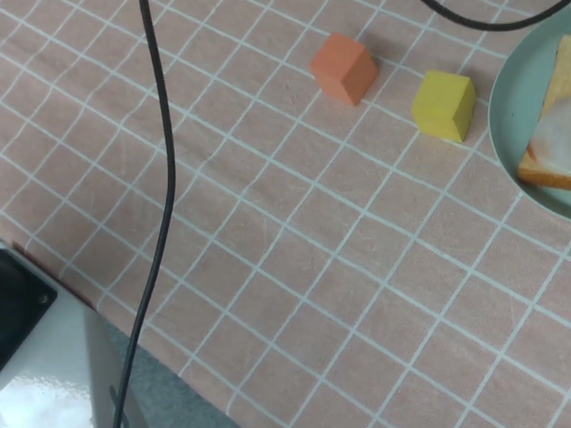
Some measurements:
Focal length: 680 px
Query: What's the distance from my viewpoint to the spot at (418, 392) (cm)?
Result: Approximately 44.4 centimeters
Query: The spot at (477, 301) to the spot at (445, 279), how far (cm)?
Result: Approximately 2.8 centimeters
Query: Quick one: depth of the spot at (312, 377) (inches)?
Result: Approximately 18.8 inches
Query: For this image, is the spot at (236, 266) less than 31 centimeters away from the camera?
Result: No
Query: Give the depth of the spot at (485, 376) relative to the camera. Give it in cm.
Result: Approximately 43.1 centimeters
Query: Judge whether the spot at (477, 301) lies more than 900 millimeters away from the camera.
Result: No
